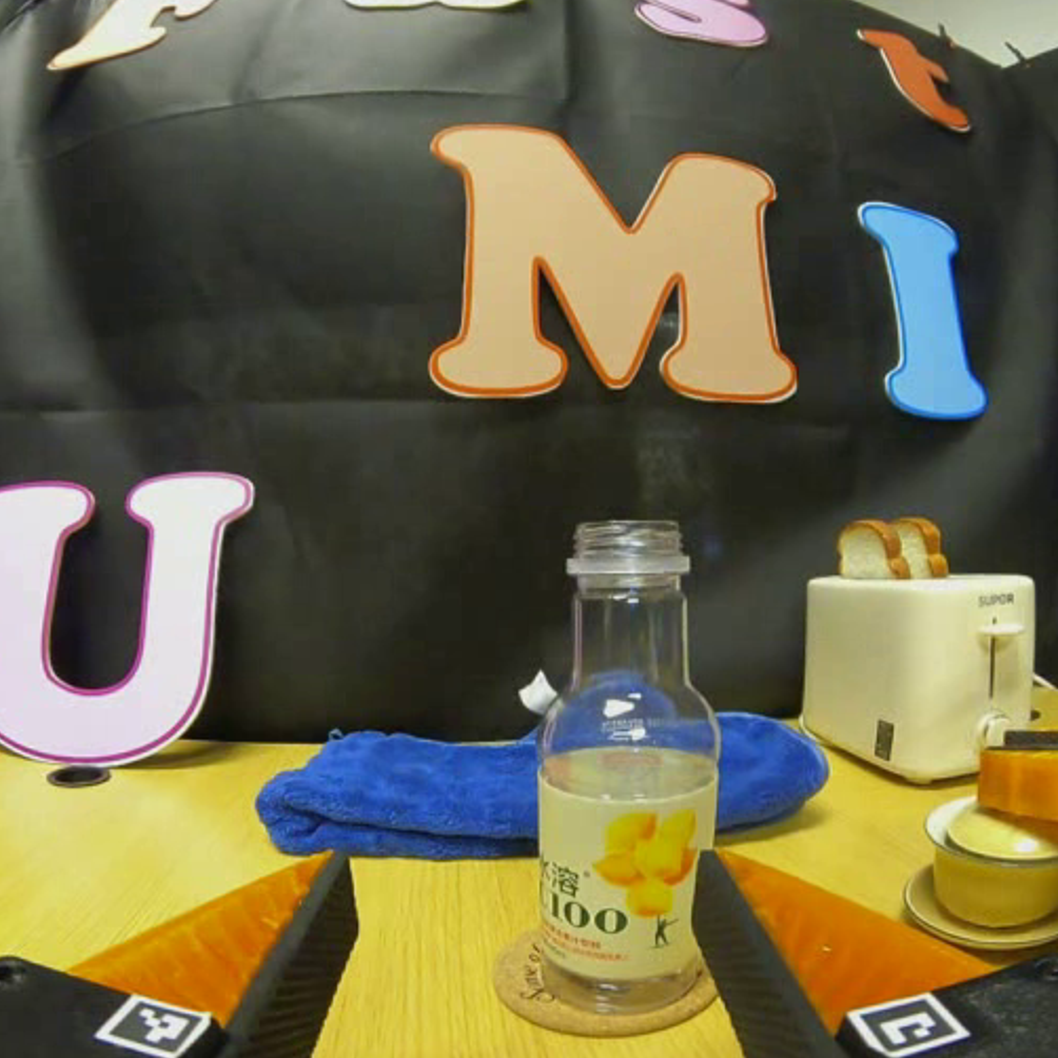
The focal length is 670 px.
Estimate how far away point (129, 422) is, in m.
0.502
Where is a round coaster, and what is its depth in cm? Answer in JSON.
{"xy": [523, 970], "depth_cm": 21.4}
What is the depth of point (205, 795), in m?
0.424
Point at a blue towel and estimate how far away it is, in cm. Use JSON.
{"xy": [393, 795], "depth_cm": 35.5}
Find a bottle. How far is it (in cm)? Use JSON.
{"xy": [627, 732], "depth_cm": 18.5}
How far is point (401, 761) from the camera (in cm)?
41.1
